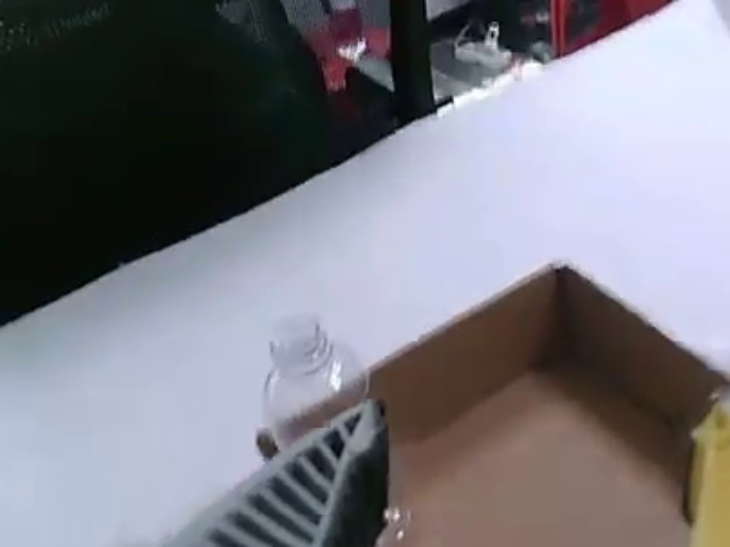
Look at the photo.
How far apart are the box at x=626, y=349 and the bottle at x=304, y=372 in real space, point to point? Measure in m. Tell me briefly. ~0.156 meters
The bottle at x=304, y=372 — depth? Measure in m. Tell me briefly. 0.294 meters from the camera.
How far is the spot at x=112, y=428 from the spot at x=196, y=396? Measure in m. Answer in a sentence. I get 0.048 meters.
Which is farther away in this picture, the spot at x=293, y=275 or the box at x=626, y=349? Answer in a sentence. It would be the spot at x=293, y=275.
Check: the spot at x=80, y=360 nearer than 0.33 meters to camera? No
